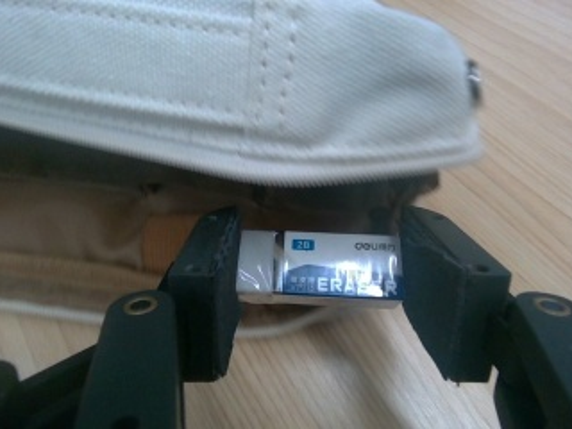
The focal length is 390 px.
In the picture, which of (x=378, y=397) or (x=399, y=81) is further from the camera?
(x=378, y=397)

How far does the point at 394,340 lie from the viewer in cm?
12.7

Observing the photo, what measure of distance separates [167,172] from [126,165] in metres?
0.018

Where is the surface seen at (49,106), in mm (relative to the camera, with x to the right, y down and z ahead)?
(-56, -26, 91)

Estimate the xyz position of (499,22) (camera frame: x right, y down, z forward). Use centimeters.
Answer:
(11.5, -10.4, 20.9)

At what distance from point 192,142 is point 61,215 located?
82 millimetres

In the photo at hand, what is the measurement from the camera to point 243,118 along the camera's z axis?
0.086m

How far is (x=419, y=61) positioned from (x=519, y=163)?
9.8 centimetres

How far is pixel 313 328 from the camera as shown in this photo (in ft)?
0.427

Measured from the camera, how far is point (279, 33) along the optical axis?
0.084 metres

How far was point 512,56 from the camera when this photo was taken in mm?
194

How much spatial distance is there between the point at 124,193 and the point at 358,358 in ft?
0.320

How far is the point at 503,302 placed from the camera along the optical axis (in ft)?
0.213

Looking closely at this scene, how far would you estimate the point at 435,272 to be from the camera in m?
0.074

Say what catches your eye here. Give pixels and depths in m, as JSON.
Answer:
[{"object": "eraser", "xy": [319, 277], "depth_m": 0.087}]

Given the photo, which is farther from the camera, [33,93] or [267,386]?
[267,386]

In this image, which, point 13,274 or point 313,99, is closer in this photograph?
point 313,99

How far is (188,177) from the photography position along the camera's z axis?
0.130m
